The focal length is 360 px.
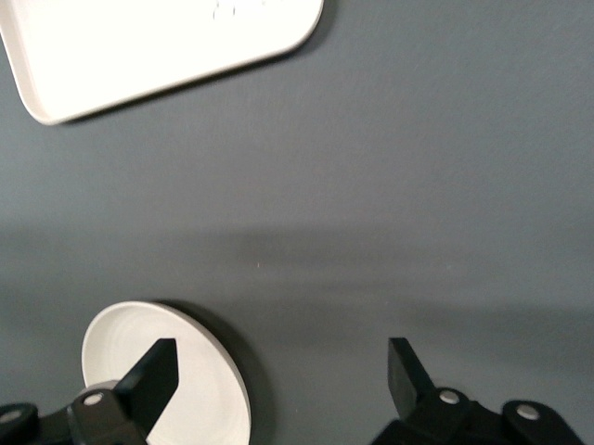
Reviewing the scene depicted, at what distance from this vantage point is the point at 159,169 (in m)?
0.317

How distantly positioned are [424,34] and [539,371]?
0.238 m

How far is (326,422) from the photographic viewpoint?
316 millimetres

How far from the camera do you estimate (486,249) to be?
239mm

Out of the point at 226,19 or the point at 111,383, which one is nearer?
the point at 226,19

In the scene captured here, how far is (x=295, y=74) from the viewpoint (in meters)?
0.256

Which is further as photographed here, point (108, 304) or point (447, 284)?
point (108, 304)

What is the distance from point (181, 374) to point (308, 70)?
30.5 cm

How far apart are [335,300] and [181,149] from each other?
0.590ft

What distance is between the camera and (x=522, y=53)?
208 millimetres

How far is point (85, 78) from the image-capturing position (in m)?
0.320

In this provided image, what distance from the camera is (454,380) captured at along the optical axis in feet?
0.876

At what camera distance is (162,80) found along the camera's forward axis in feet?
0.952

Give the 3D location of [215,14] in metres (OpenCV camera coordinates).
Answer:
(-0.062, -0.155, 0.264)

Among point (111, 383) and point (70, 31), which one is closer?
point (70, 31)

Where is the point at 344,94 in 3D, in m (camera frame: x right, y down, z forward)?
(0.031, -0.090, 0.248)

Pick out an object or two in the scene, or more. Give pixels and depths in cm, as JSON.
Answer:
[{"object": "plate", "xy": [187, 390], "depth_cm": 35.9}]

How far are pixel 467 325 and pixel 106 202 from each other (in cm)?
33.5
